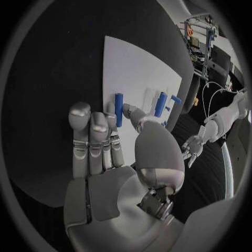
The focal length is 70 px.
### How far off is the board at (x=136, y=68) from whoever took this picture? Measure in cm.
The camera is 11.6 centimetres from the board at (x=136, y=68).

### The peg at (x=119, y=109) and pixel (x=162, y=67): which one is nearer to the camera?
Closer: the peg at (x=119, y=109)

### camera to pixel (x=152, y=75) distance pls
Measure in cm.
I'd estimate 14.5 centimetres.

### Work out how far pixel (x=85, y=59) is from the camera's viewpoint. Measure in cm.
I'd say 7.3 centimetres.

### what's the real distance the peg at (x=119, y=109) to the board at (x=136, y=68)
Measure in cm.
~7.3 centimetres

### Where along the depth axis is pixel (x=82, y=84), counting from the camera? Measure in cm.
I'd say 8.9 centimetres.

